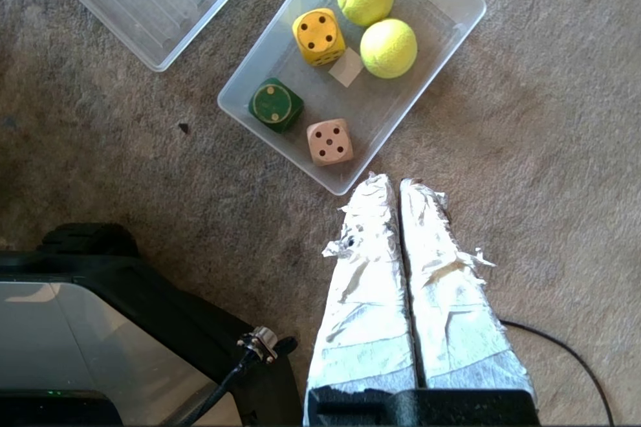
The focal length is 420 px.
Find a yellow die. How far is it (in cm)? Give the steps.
Location: (315, 28)
Endpoints: (297, 45), (340, 29)
Span in the image = √((340 - 297)² + (45 - 29)²) = 46 px
Actual span ≈ 5.2 cm
Depth = focal length · actual span / span in the image = 420 · 5.2 / 46 = 47.5 cm
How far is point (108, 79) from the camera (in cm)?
54.0
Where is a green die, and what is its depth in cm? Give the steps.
Location: (275, 105)
Endpoints: (256, 90), (295, 121)
Span in the image = √((295 - 256)² + (121 - 90)²) = 50 px
Actual span ≈ 5.6 cm
Depth = focal length · actual span / span in the image = 420 · 5.6 / 50 = 47.0 cm
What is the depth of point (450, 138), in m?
0.55
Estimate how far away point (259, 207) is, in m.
0.57
